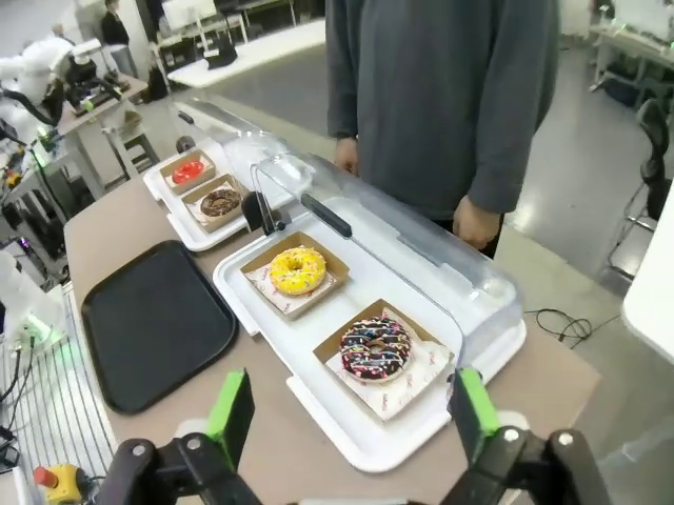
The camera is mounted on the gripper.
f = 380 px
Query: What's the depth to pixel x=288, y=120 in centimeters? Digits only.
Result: 308
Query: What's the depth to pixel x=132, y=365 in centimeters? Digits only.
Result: 56
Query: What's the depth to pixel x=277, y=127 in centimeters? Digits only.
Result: 301
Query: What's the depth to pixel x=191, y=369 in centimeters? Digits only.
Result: 53
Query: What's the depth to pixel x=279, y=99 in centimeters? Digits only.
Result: 345
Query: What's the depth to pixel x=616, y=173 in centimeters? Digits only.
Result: 207
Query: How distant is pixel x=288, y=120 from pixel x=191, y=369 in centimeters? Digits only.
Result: 290
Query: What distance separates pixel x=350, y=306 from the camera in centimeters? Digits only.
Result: 58
